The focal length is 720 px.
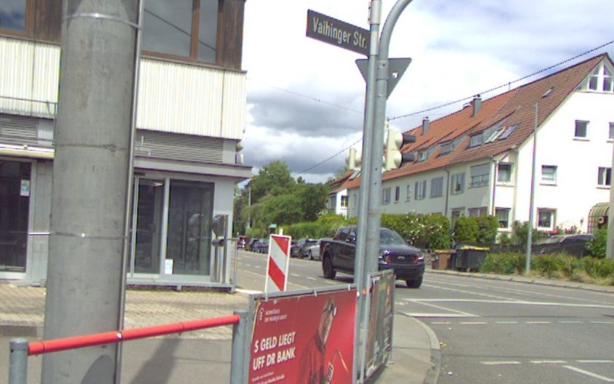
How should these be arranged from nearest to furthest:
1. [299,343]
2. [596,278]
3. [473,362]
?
[299,343]
[473,362]
[596,278]

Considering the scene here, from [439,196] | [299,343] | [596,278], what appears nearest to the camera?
[299,343]

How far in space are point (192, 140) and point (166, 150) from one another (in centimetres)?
62

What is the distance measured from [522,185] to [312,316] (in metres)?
48.4

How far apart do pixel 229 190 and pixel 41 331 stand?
7.84 meters

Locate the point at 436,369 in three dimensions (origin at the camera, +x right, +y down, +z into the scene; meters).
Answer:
(1.36, 1.86, 8.15)

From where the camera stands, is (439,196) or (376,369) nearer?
(376,369)

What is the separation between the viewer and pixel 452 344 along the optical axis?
1045 centimetres

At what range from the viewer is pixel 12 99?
12831mm

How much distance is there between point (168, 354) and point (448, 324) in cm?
674

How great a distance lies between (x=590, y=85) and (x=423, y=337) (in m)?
46.5

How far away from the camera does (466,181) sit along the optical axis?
58794 mm

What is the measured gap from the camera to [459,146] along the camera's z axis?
62.3m

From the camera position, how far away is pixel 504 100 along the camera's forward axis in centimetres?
6324

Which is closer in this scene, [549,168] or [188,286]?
[188,286]

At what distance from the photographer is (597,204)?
52.6 m

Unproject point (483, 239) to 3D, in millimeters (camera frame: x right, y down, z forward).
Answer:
(11186, 3134, 50797)

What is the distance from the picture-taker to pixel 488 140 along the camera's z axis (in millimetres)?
57465

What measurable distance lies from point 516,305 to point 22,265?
1066 centimetres

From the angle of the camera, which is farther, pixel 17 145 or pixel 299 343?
pixel 17 145

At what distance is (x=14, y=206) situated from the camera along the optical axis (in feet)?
60.8

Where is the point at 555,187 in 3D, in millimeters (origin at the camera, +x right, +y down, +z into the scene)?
(15759, -118, 51996)

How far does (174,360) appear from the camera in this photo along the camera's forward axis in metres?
7.25
